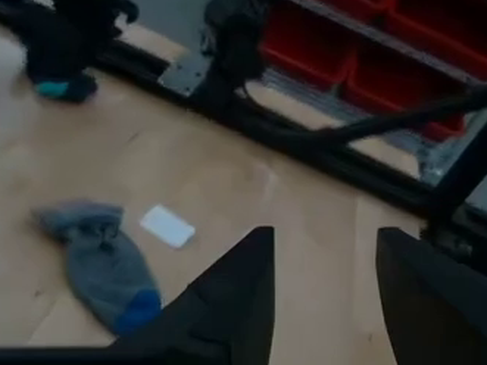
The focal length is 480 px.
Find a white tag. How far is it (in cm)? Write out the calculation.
Location: (161, 222)
Endpoints: (147, 213), (187, 240)
Size in the image = √((187 − 147)² + (240 − 213)²) = 48 px
Actual size ≈ 5.0 cm
Distance from the camera = focal length × actual size ÷ size in the image = 480 × 5.0 ÷ 48 = 50.0 cm
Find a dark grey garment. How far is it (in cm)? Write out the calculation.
Location: (112, 281)
Endpoints: (68, 278), (135, 243)
Size in the image = √((135 − 68)² + (278 − 243)²) = 76 px
Actual size ≈ 6.2 cm
Distance from the camera = focal length × actual size ÷ size in the image = 480 × 6.2 ÷ 76 = 39.2 cm
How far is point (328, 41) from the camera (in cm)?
202.2
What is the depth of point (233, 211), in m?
0.545
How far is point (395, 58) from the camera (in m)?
2.047
